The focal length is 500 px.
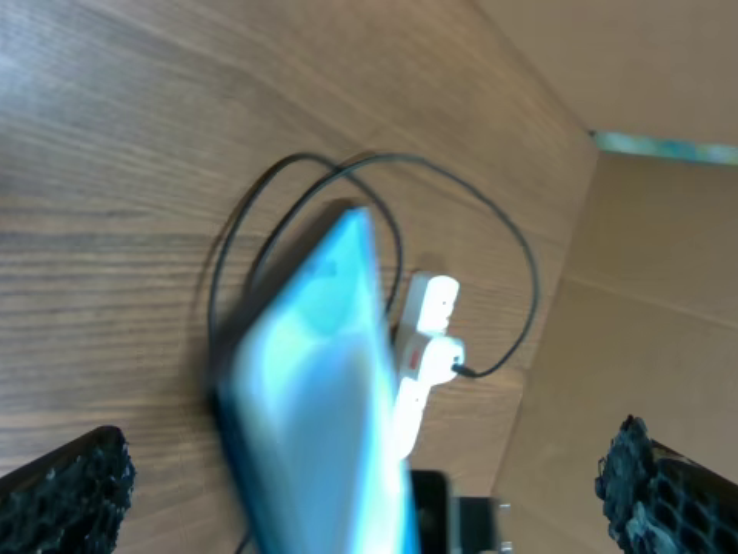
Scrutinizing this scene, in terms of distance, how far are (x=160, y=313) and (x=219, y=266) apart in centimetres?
4.8

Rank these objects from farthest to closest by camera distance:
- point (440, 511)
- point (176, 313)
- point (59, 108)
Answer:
point (176, 313) → point (59, 108) → point (440, 511)

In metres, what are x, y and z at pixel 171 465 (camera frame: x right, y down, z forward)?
(-0.141, 0.135, 0.357)

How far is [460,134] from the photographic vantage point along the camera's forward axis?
510 mm

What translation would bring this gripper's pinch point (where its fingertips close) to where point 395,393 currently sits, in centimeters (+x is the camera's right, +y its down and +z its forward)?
(2.7, 8.4, 41.1)

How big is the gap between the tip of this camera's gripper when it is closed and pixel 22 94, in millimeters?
249

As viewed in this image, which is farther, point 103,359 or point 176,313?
point 176,313

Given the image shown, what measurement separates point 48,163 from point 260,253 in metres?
0.145

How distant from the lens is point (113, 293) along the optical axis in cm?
29.4

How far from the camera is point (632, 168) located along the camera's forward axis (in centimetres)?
77.3

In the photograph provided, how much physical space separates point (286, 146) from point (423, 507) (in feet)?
0.822

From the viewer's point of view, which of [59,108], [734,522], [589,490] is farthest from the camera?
[589,490]

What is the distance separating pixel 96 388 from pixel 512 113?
49.9 centimetres

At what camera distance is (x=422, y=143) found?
46.8cm

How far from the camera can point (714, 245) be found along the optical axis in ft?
2.270

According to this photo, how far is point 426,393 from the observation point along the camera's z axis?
55.8 cm

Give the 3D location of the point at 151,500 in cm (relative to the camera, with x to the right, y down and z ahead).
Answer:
(-15.4, 15.8, 35.3)

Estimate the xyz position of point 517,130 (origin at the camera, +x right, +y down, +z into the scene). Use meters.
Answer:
(0.177, -0.175, 0.592)

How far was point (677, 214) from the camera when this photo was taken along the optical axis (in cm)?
72.6

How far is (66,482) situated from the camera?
7.7cm

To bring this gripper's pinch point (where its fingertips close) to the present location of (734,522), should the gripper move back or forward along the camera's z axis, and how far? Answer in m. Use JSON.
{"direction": "back", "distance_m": 0.031}

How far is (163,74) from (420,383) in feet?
1.123

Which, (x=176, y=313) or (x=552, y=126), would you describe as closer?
(x=176, y=313)

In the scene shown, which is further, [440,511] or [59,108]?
[59,108]

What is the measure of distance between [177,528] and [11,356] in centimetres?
19.2

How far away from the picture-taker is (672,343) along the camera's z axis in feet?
2.348

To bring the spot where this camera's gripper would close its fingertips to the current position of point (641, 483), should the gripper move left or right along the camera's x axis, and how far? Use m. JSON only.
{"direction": "right", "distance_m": 0.047}
